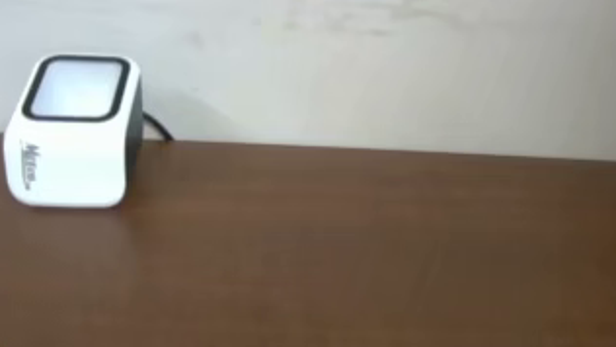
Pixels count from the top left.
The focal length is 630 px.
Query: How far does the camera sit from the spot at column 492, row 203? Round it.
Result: 54 cm
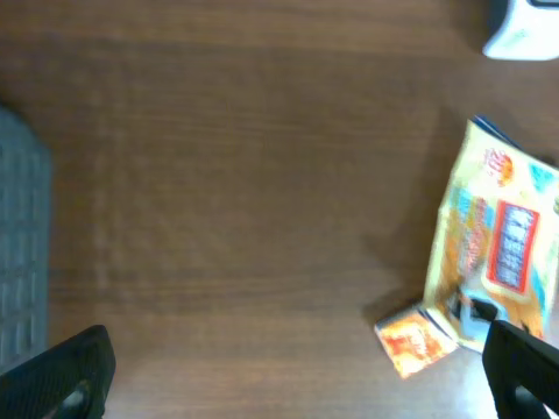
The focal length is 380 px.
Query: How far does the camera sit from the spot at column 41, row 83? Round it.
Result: 39 cm
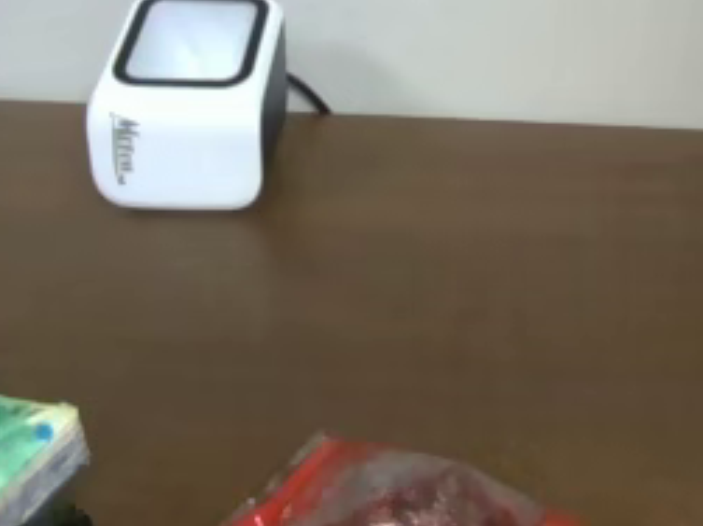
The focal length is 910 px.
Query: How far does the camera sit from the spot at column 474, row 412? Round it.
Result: 37 cm
